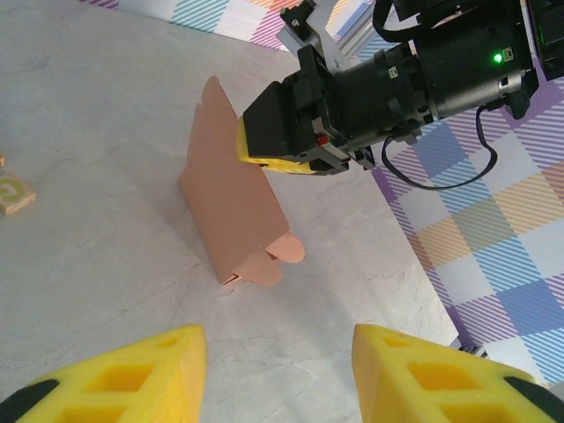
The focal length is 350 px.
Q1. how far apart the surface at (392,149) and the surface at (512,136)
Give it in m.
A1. 0.240 m.

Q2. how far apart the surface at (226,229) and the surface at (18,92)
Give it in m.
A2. 0.281 m.

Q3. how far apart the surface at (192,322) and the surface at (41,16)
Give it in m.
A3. 0.439 m.

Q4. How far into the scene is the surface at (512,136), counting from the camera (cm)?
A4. 63.4 cm.

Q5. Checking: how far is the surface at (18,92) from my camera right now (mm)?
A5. 383 mm.

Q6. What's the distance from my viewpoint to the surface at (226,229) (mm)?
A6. 369 mm.

